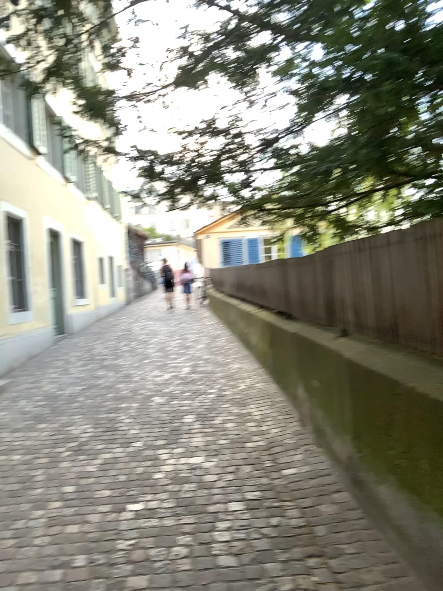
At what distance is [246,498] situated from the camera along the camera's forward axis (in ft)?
9.73

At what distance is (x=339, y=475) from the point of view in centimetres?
314

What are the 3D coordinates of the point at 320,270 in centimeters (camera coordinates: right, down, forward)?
(77, -18, 385)

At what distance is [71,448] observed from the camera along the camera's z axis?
382 cm

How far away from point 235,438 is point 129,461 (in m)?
0.88

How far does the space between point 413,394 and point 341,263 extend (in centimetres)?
135

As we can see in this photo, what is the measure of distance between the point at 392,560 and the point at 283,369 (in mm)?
2729

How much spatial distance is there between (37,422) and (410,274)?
3.56 meters

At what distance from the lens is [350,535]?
2527 millimetres

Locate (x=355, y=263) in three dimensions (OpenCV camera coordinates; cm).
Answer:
(82, -19, 306)

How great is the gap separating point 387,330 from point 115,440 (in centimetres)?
238

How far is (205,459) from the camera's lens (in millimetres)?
3562

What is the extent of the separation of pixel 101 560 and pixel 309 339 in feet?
6.94

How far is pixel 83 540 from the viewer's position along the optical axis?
258 centimetres

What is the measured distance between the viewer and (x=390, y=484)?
2.40m

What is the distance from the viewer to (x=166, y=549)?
2.47m

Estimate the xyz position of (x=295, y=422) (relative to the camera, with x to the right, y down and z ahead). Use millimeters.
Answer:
(625, 1103, 4230)

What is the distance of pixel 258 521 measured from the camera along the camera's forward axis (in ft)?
8.87
